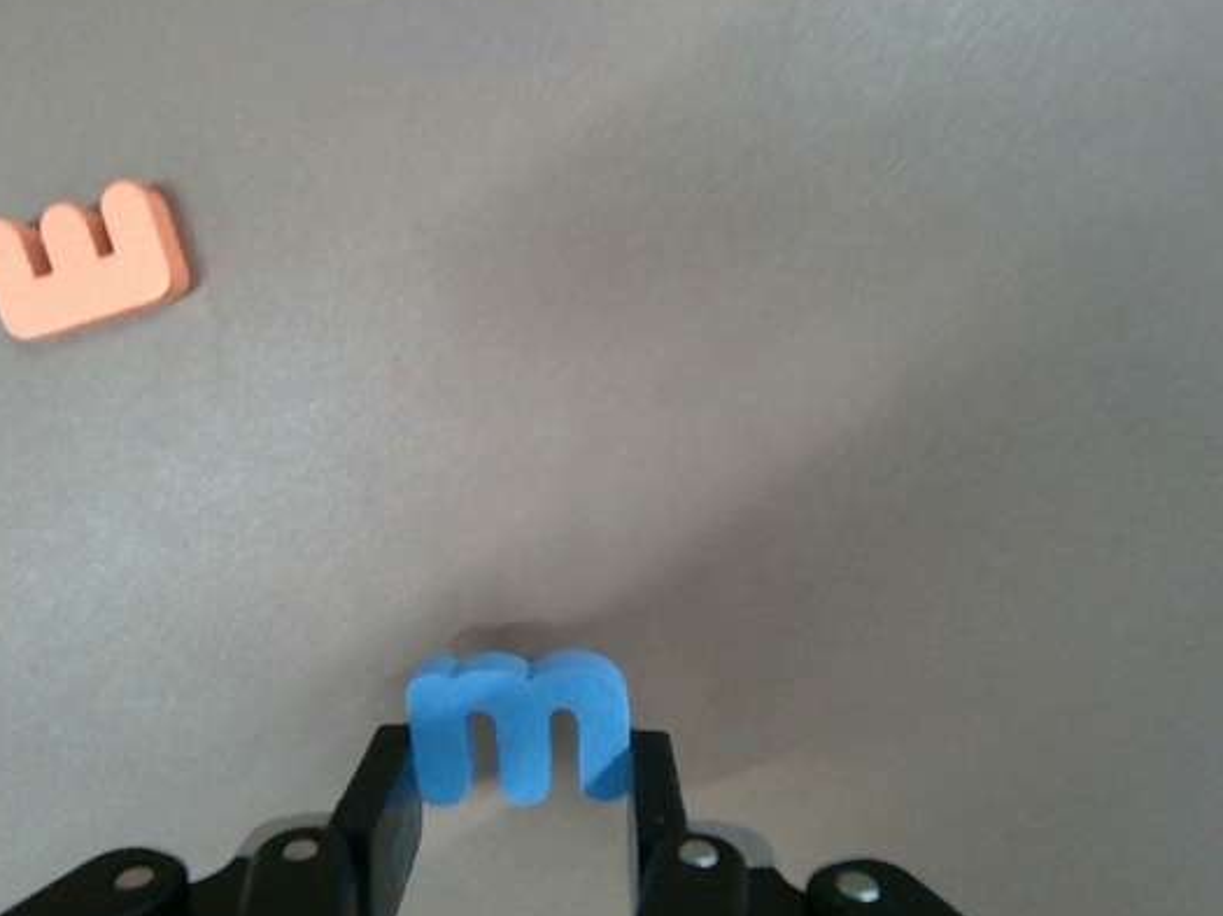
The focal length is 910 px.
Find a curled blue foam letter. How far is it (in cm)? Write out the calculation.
Pixel: (495, 686)
Opposite edges: (517, 657), (522, 801)
Size in the image = √((522 − 517)² + (801 − 657)²) = 144 px
Physical size ≈ 2.4 cm
Depth = focal length × physical size / size in the image = 910 × 2.4 / 144 = 15.2 cm
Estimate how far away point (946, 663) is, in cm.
16.8
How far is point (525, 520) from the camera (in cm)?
16.6
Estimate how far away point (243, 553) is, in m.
0.167
